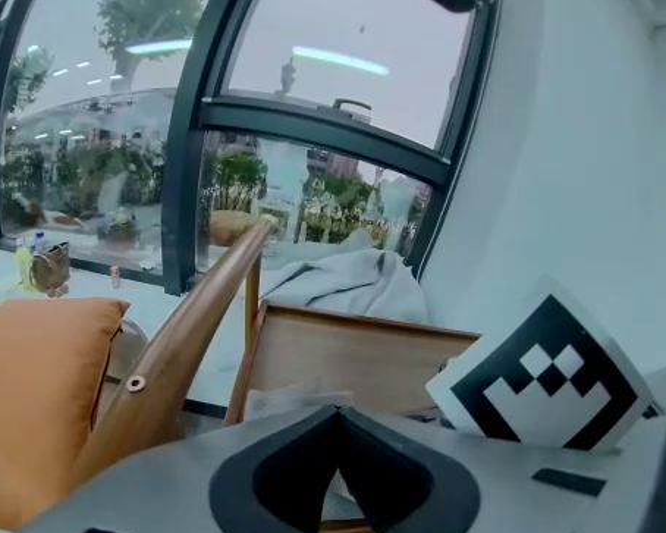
Along the viewing direction, how far away is pixel 426,168?
A. 44 centimetres B. 71 centimetres
B
Figure out whether pixel 451,153 or pixel 264,310 is nearer the camera.
A. pixel 264,310 B. pixel 451,153
A
So how far away from us is pixel 396,398 in this picture?
A. 15 centimetres B. 24 centimetres
B
How far off is pixel 363,159 from whoever took this picture?
A. 50 centimetres B. 72 centimetres
B
Estimate how far from the lens pixel 437,194 is.
A. 75 centimetres B. 38 centimetres C. 10 centimetres D. 19 centimetres
A
